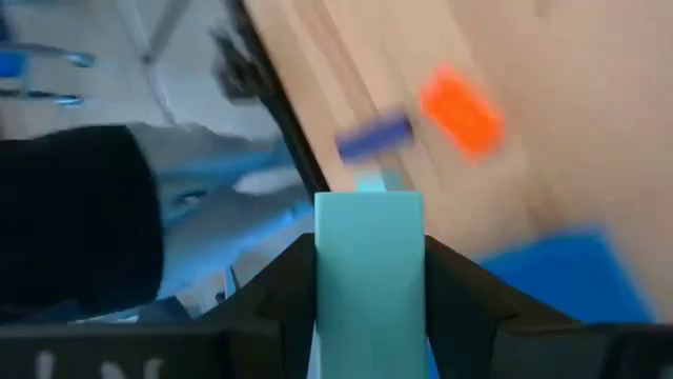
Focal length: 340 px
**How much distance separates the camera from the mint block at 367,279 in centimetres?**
around 8.8 cm

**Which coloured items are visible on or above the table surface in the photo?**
Teal block, orange piece, purple piece, blue object

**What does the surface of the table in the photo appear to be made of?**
Wood

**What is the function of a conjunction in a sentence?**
A conjunction joins words, phrases or clauses together.

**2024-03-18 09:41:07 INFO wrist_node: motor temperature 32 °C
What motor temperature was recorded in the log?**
The recorded motor temperature was 32 °C.

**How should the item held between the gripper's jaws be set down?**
It should be lowered gently onto a clear, flat area before the jaws are opened.

